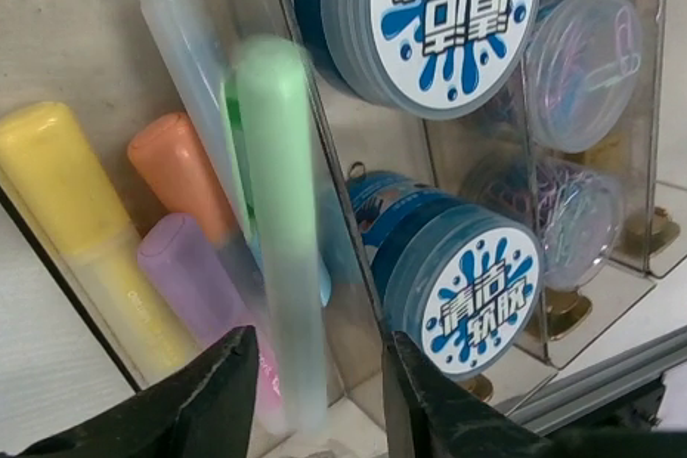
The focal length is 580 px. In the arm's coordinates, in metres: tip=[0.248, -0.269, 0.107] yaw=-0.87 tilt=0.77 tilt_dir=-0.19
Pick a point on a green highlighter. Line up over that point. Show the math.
Green highlighter: pixel (272, 152)
Spot straight below the gripper: (221, 271)
Error right in the picture ~ 0.004 m
Error up in the picture ~ 0.044 m
Picture right, in the arm's axes = (cos(yaw), sin(yaw)) = (cos(-0.87), sin(-0.87)) = (0.645, -0.764)
Picture up, in the arm's axes = (-sin(yaw), cos(yaw)) = (0.764, 0.645)
Move = error right * picture right + error up * picture up = 0.004 * (0.645, -0.764) + 0.044 * (0.764, 0.645) = (0.036, 0.025) m
New position = tip + move = (0.248, -0.269) + (0.036, 0.025) = (0.284, -0.244) m
Distance to move = sqrt(0.036**2 + 0.025**2) = 0.044 m
Lined up to begin with (within 0.02 m)? 0.044 >= 0.02, so no
